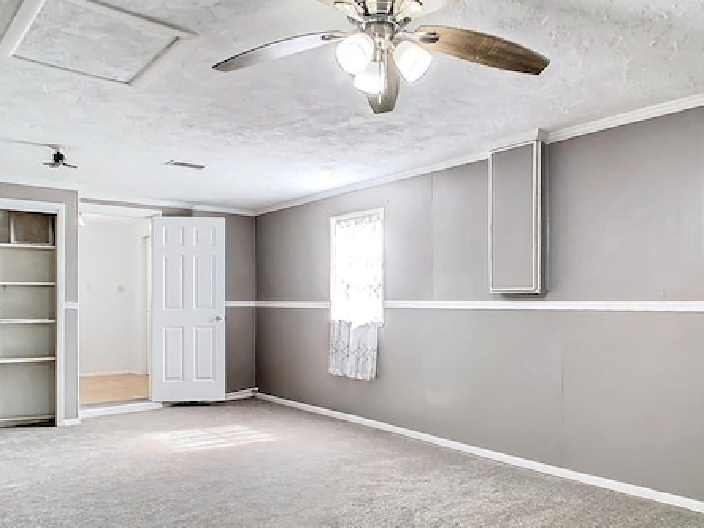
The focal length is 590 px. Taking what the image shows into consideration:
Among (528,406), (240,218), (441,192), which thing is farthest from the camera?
(240,218)

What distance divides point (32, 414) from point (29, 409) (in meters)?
0.06

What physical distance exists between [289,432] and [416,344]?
1424 millimetres

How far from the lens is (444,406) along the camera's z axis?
189 inches

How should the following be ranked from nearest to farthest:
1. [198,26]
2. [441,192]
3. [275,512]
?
[198,26], [275,512], [441,192]

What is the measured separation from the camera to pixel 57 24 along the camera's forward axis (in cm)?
263

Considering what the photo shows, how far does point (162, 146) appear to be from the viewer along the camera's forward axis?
457 cm

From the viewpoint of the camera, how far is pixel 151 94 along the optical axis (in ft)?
11.3

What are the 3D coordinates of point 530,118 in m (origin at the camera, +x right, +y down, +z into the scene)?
(1.13, -0.91, 3.74)

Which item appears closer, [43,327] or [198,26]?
[198,26]

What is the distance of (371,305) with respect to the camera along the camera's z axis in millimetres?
5661

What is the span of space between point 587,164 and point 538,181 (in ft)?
1.09

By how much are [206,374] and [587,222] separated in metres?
4.64

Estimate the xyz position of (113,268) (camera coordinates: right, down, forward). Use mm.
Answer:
(-3683, 98, 9603)

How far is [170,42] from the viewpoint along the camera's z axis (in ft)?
9.11

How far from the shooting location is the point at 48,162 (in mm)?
5167

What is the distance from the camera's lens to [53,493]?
3.74 metres

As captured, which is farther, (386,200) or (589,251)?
(386,200)

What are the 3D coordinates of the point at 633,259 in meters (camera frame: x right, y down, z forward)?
(1.74, -0.03, 3.57)

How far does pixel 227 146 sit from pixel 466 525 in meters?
3.10

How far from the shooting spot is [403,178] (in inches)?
210

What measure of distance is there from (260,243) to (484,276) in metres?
3.70

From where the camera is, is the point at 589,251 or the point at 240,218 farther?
the point at 240,218
